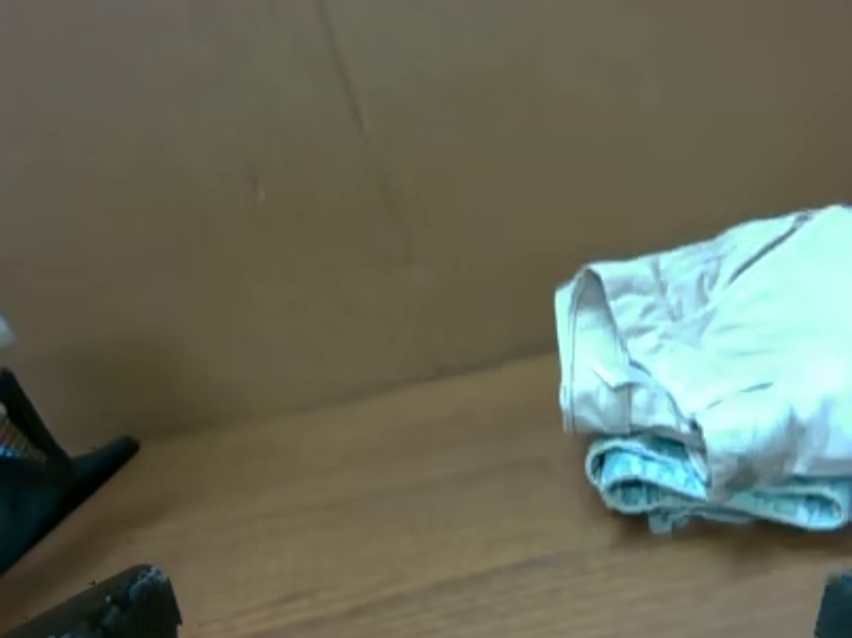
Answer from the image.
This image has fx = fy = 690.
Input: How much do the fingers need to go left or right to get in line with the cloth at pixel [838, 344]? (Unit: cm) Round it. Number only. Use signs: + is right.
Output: 19
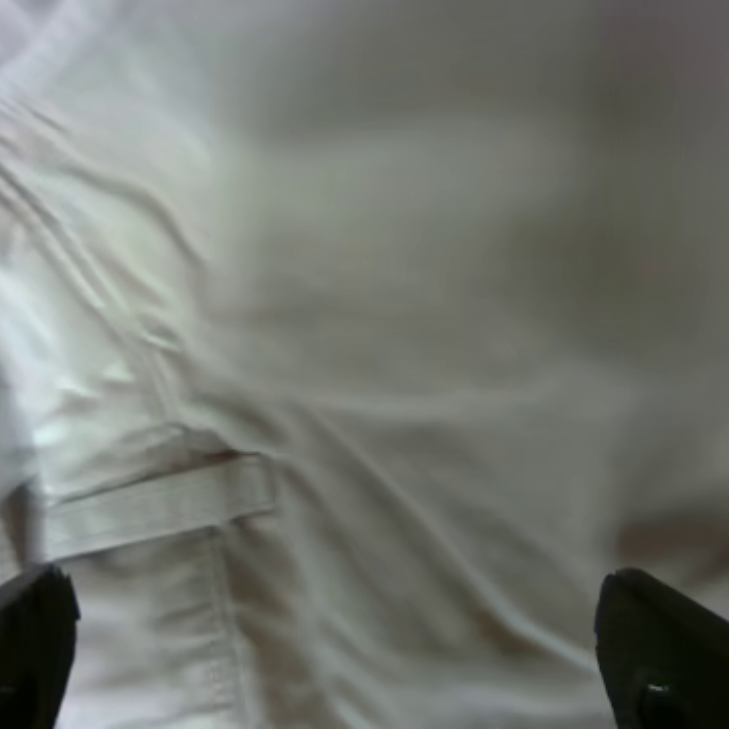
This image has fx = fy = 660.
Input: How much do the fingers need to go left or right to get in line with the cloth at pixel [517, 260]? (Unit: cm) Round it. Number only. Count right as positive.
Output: 4
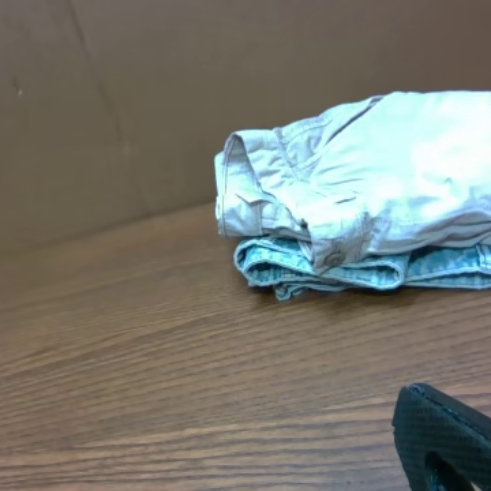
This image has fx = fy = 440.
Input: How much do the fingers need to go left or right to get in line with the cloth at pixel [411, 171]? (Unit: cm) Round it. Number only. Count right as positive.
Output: 19
